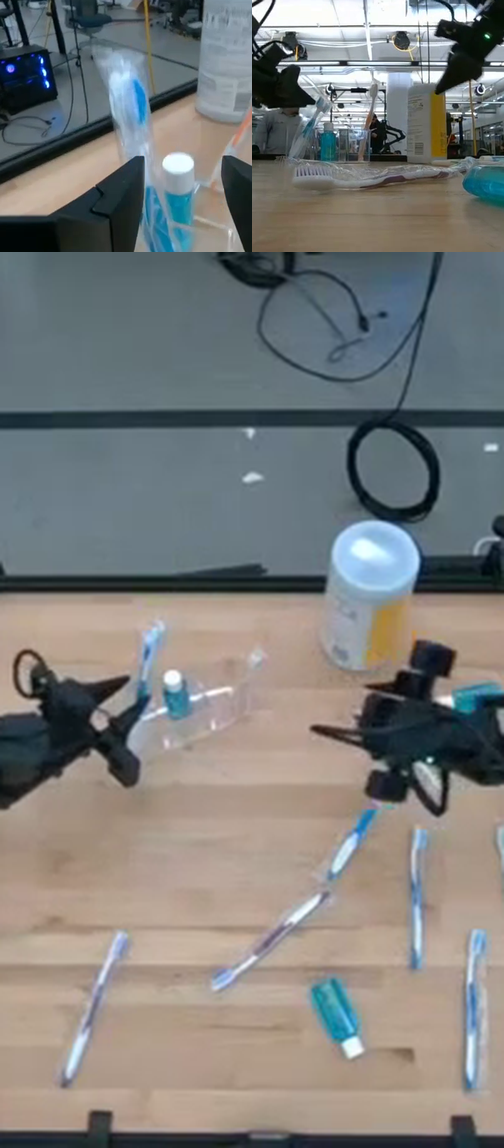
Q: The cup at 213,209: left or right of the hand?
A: right
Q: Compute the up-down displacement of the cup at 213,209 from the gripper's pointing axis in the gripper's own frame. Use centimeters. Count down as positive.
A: 11.6
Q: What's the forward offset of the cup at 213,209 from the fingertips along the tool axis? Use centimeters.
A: 11.0
